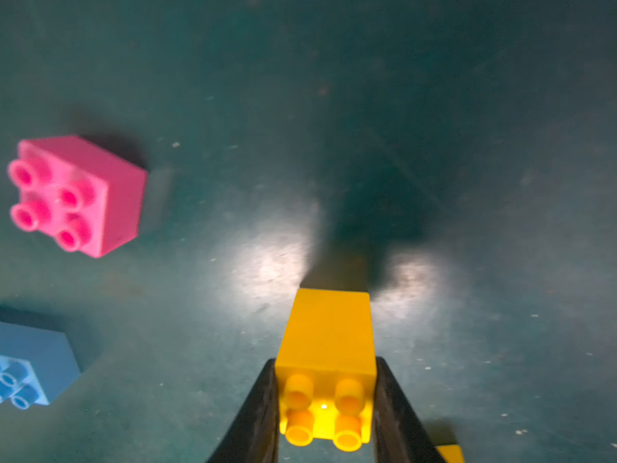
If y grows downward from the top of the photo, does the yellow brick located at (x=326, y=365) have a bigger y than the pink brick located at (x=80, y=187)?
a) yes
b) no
a
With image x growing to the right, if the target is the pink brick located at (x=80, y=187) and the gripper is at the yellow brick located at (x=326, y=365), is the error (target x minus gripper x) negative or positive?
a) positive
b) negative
b
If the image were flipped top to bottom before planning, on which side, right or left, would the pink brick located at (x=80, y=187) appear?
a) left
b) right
a
